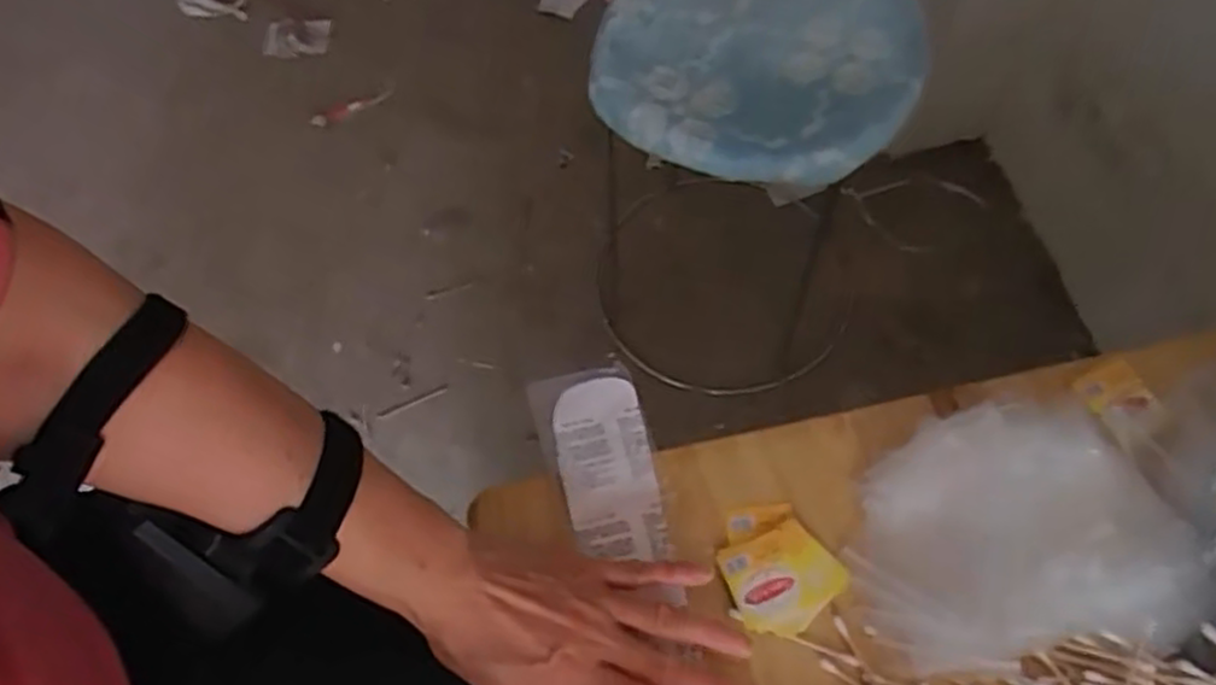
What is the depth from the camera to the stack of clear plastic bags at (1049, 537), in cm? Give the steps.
Edge pixels: (847, 553), (1205, 553)
Actual size across the line of sight ≈ 19.5 cm
Size in pixels = 1205 - 847 = 358 px
Focal length ≈ 840 px
Depth = focal length * actual size / size in pixels = 840 * 19.5 / 358 = 45.8 cm
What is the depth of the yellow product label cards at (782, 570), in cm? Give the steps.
Edge pixels: (727, 517), (816, 617)
Actual size across the line of sight ≈ 7.5 cm
Size in pixels = sqrt((816 - 727)^2 + (617 - 517)^2) = 134 px
Depth = focal length * actual size / size in pixels = 840 * 7.5 / 134 = 47.0 cm
